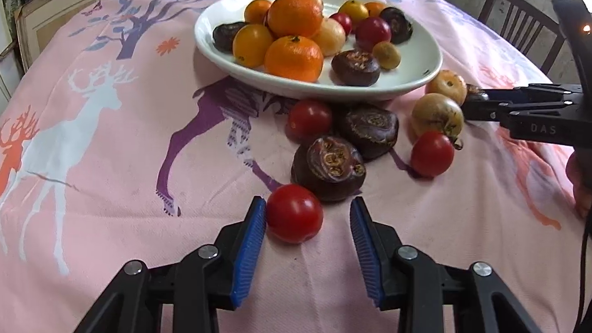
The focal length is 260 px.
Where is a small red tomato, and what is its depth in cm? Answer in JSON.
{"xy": [294, 214], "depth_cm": 11.6}
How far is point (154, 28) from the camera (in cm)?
28.3
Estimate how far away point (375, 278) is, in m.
0.070
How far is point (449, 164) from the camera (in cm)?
15.1
